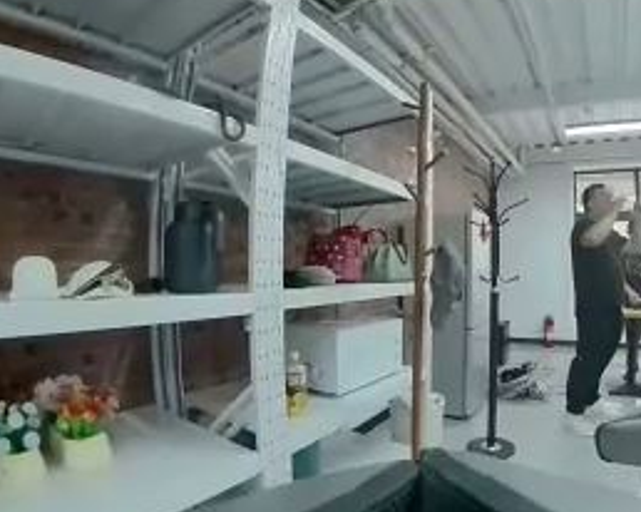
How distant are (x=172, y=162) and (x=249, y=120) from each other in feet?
2.139

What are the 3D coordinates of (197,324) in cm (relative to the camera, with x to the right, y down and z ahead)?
(-51.1, 27.4, 156.0)

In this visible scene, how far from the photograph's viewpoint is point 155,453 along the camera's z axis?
0.943 meters

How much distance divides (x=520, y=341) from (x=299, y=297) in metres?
4.817

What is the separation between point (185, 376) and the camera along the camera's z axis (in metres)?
1.496

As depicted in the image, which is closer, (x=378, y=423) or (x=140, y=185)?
(x=140, y=185)

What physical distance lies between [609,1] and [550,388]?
10.473 ft

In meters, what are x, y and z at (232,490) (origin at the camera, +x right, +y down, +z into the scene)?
(-0.364, 0.855, 1.279)

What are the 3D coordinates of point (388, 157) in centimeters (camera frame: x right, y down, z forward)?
(49.0, -74.2, 274.4)

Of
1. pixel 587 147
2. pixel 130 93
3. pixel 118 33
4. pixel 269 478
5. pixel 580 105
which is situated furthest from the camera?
pixel 587 147

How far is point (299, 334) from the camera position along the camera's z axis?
1.465 m

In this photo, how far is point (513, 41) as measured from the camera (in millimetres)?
2466

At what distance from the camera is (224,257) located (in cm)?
168.4

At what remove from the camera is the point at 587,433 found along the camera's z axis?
1.861m

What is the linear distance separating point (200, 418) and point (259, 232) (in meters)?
0.803

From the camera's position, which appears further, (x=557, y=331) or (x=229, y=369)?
(x=557, y=331)

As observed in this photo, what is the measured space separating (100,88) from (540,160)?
17.991ft

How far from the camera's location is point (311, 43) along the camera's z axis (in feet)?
3.879

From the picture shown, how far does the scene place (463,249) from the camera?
2.382 metres

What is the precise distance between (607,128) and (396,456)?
11.717ft

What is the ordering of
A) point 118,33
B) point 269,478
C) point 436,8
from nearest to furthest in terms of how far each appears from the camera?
point 269,478 → point 118,33 → point 436,8

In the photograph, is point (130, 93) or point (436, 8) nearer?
point (130, 93)

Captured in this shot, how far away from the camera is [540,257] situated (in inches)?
183.53
